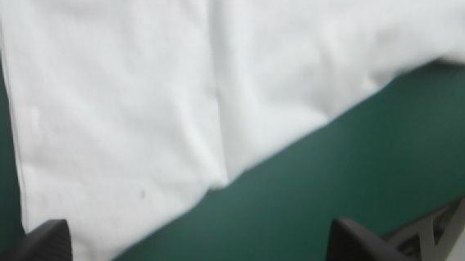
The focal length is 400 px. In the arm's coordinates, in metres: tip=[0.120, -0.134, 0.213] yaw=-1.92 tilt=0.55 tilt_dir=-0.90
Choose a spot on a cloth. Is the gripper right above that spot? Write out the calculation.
Cloth: pixel (159, 78)
Spot straight below the gripper: (134, 214)
Gap right in the image ≈ 0.017 m
Gap up in the image ≈ 0.087 m
Image right, in the arm's axes = (cos(yaw), sin(yaw)) = (cos(-1.92), sin(-1.92)) = (-0.342, -0.940)
Image up, in the arm's axes = (-sin(yaw), cos(yaw)) = (0.940, -0.342)
Move = gap right × image right + gap up × image up = 0.017 × (-0.342, -0.940) + 0.087 × (0.940, -0.342) = (0.076, -0.046) m
Goal = tip + move = (0.120, -0.134) + (0.076, -0.046) = (0.196, -0.180) m
Length of the move = √(0.076² + (-0.046)²) = 0.089 m
Lined up (within 0.02 m)? 0.089 ≥ 0.02, so no
